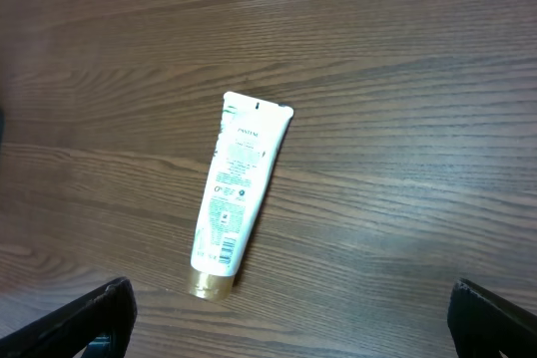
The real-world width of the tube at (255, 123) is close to 6 cm.
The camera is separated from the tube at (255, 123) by 35 cm.
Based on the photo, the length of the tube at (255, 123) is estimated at 21 cm.
